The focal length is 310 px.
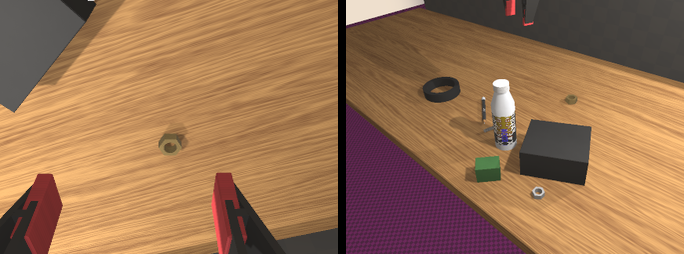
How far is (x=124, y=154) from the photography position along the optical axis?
0.411 m

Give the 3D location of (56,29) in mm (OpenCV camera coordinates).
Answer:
(-93, -80, 258)

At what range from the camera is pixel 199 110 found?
377mm

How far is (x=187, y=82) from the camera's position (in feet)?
1.168

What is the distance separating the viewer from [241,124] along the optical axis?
392 millimetres

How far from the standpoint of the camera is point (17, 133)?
1.262 ft

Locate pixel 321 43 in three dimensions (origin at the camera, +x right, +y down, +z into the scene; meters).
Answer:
(0.161, -0.087, 0.338)

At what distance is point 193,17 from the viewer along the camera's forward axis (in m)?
0.317

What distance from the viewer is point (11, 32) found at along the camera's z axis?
0.257 meters

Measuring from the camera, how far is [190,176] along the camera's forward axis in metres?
0.438

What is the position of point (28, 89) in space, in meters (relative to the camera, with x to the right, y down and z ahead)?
(-0.131, -0.035, 0.286)

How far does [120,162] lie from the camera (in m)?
0.418
